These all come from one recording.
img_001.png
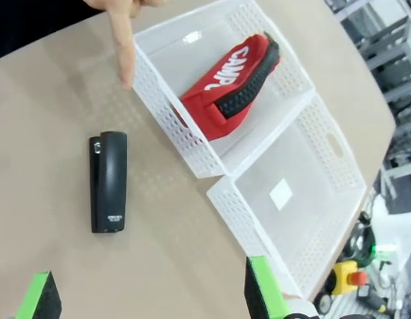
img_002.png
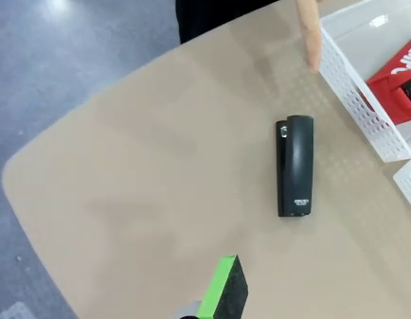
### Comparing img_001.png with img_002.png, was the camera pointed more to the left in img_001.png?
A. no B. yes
A

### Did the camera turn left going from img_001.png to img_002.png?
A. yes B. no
A

